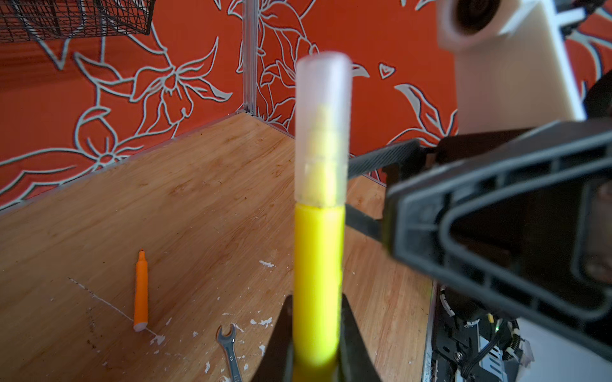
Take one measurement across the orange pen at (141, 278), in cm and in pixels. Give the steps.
Actual size ≈ 11.7 cm
Edges: (140, 331), (143, 250)
Size in pixels = √((143 - 140)² + (331 - 250)²) = 81 px
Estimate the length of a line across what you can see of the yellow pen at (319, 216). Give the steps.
Actual size ≈ 1.3 cm
Edges: (295, 216), (344, 216)
Size in pixels = 344 - 295 = 49 px
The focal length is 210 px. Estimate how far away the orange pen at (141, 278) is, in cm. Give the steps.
Distance from the camera = focal length × actual size / size in pixels = 210 × 11.7 / 81 = 30.3 cm
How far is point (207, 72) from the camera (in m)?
0.628
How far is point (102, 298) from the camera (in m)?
0.314
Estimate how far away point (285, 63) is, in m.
0.683
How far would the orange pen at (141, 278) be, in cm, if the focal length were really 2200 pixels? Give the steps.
Distance from the camera = focal length × actual size / size in pixels = 2200 × 11.7 / 81 = 317.8 cm
